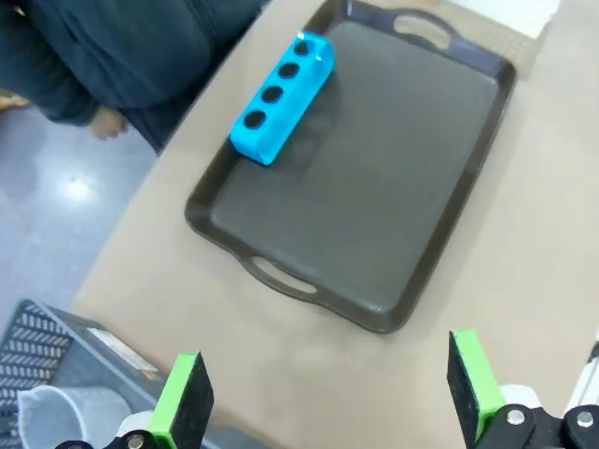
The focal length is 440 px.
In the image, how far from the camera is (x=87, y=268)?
154.2cm

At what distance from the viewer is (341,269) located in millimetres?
488

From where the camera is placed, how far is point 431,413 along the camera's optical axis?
431 mm

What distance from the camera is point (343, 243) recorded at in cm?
49.6

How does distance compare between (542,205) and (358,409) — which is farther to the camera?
(542,205)

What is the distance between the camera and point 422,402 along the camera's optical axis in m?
0.44

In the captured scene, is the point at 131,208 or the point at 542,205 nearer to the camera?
the point at 542,205

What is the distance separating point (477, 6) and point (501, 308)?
1.405 feet

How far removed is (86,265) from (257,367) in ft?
4.33

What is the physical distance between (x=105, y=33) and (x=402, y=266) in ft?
1.53

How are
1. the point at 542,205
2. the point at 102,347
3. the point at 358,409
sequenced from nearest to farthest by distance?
the point at 102,347, the point at 358,409, the point at 542,205

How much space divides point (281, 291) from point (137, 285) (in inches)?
7.66

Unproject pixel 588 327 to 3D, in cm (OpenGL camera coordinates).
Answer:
(34.0, -11.9, -42.8)

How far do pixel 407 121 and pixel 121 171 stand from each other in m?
1.40

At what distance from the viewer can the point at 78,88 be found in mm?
601

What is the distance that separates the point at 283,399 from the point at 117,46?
1.606ft

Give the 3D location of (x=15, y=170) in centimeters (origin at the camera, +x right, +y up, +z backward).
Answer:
(-133.4, 26.2, -175.7)

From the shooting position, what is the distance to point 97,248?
156.0 cm

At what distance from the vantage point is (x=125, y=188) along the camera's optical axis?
1619mm

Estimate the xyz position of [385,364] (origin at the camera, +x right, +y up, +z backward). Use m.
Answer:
(0.094, -0.152, -0.454)

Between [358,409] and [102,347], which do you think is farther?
[358,409]

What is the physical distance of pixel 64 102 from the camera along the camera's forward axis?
0.59 metres

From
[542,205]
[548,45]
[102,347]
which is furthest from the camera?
[548,45]
